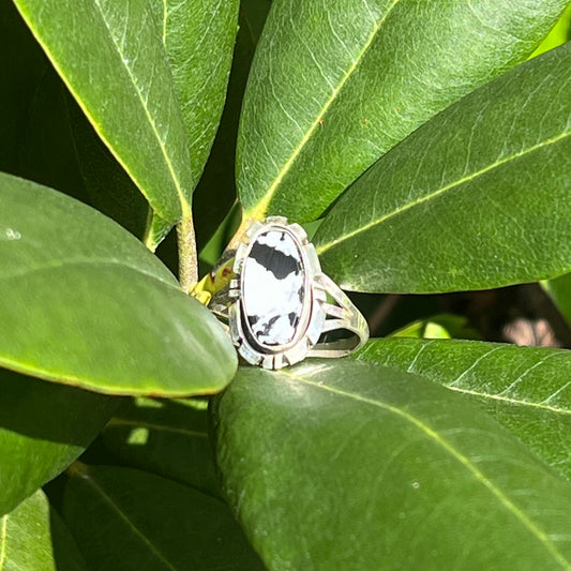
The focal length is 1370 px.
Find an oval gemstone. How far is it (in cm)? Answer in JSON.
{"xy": [273, 288], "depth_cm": 19.3}
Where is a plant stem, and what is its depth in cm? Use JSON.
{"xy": [186, 253], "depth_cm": 19.6}
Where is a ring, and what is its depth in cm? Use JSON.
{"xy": [285, 300], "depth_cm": 19.2}
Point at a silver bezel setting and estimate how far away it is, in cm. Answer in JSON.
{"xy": [307, 307], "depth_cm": 18.9}
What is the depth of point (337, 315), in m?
0.194
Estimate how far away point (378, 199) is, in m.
0.192
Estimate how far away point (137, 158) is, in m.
0.176
